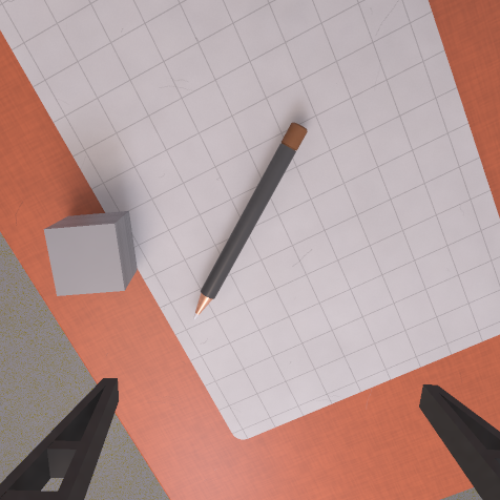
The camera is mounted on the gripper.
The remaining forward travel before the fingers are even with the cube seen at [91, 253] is 15.8 centimeters.
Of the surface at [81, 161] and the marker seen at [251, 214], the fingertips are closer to the marker seen at [251, 214].
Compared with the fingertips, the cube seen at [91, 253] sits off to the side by 8.7 centimeters left.
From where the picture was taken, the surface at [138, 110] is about 27.0 centimeters away.
